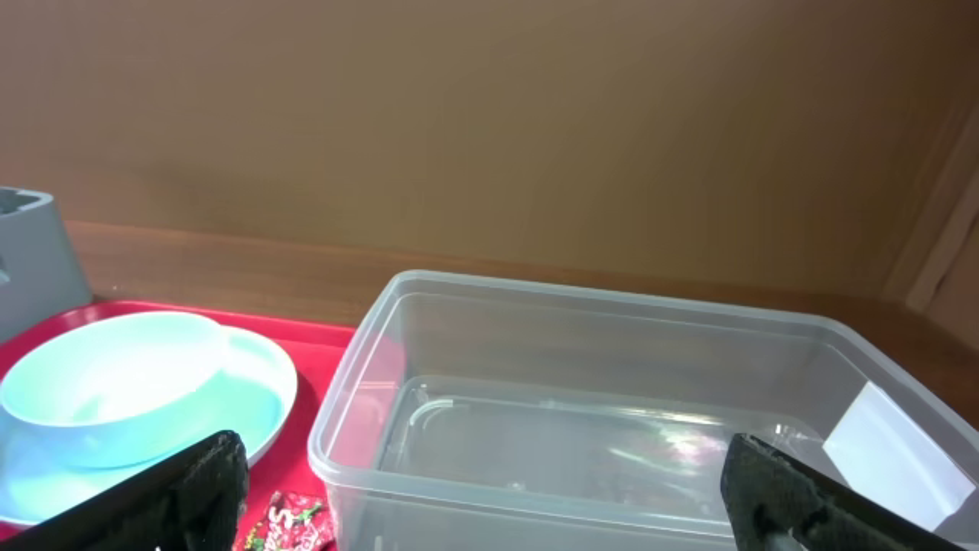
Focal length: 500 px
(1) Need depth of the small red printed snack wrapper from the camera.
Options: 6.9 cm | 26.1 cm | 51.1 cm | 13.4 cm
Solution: 26.1 cm
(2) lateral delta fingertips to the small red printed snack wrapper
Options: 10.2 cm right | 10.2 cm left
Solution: 10.2 cm left
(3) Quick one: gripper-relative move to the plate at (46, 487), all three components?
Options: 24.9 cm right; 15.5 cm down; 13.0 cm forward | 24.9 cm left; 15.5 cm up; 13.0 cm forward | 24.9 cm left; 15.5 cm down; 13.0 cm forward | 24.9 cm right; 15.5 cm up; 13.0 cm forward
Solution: 24.9 cm left; 15.5 cm down; 13.0 cm forward
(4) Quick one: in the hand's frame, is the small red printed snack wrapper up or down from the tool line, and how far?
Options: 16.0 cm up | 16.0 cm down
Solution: 16.0 cm down
